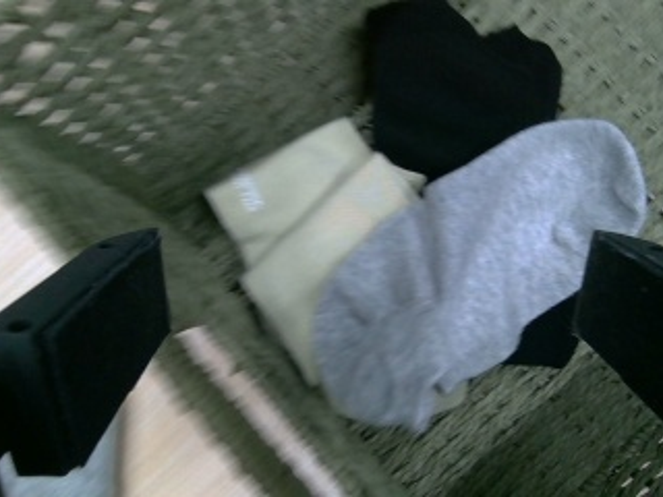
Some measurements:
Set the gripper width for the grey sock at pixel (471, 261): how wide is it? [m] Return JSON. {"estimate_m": 0.066}
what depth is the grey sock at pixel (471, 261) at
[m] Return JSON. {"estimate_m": 0.176}
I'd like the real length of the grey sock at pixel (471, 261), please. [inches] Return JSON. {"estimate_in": 5.7}
